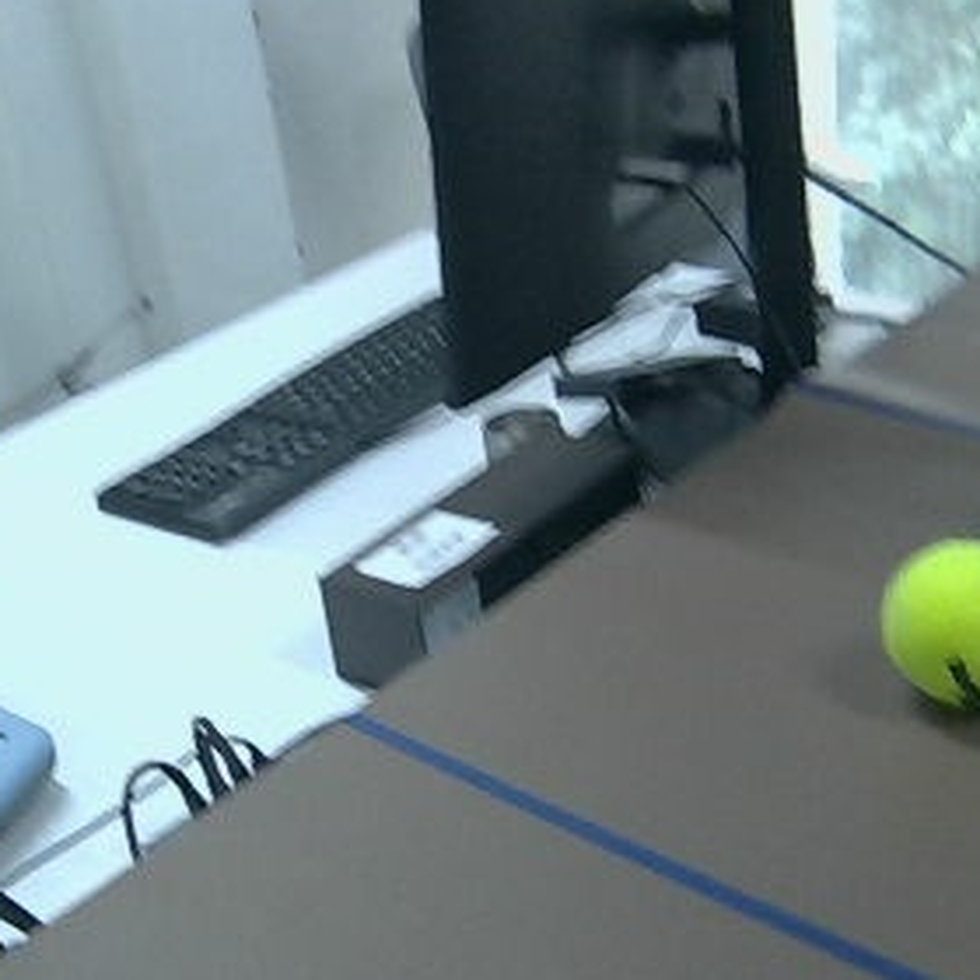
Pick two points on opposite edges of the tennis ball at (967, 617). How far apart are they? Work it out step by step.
Physical span ≈ 7.1 cm
Edges: (967, 540), (967, 708)
Span in pixels = 708 - 540 = 168 px
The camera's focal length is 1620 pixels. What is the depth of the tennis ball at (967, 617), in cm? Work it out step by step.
Distance from the camera = focal length × physical span / span in pixels = 1620 × 7.1 / 168 = 68.5 cm
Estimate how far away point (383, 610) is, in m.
0.94
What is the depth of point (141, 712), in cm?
99.9
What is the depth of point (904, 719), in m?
0.69
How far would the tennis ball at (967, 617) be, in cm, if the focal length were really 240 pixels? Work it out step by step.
Distance from the camera = focal length × physical span / span in pixels = 240 × 7.1 / 168 = 10.1 cm
